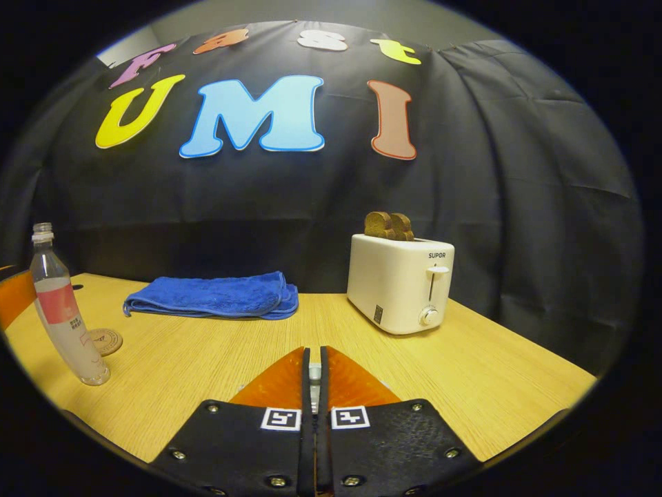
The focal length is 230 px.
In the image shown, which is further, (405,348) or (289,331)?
(289,331)

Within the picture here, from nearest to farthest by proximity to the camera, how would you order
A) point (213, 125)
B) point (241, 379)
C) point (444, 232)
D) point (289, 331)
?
point (241, 379), point (289, 331), point (213, 125), point (444, 232)

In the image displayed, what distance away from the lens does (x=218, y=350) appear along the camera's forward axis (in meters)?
0.240

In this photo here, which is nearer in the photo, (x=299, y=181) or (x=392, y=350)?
(x=392, y=350)

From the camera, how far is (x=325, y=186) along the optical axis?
48.4 centimetres

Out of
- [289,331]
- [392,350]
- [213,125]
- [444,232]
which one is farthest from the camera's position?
[444,232]

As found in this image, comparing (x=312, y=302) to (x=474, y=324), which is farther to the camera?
(x=312, y=302)

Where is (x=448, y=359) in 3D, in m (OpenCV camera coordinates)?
(0.168, 0.172, 0.236)

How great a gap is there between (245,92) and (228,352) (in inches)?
25.53

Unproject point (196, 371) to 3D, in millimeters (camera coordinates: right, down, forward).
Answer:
(-156, 165, 183)

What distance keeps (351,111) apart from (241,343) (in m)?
0.633

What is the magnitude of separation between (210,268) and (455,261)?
64.9 cm

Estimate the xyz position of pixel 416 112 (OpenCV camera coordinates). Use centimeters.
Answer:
(27.8, -48.0, 52.7)

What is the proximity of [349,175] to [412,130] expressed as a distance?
0.283m

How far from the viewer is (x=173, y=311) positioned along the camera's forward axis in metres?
0.309

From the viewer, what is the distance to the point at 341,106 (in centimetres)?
46.9

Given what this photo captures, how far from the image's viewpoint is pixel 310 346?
0.280 meters

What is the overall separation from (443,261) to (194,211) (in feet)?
1.668

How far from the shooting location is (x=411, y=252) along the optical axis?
0.294 m

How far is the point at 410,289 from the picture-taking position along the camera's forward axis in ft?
0.974

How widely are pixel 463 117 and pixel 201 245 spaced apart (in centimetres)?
91.3

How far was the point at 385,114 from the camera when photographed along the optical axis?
50.2 cm

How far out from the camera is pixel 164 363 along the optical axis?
17.8 centimetres
